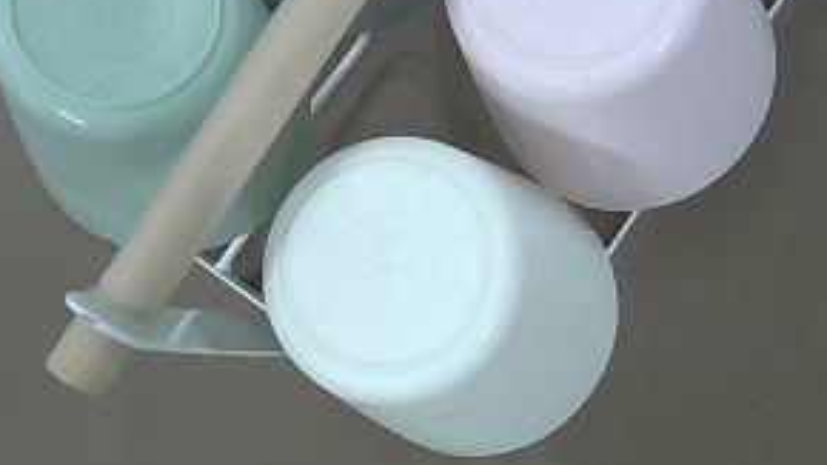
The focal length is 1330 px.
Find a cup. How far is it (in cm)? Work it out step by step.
Pixel: (443, 295)
Endpoints: (372, 419), (507, 171)
Apparent span = √((507 - 372)² + (419 - 171)²) = 282 px
True span ≈ 6.0 cm
Depth = focal length · true span / apparent span = 1330 · 6.0 / 282 = 28.3 cm
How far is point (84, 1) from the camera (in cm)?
28.2
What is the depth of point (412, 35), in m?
0.436
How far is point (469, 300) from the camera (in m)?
0.268
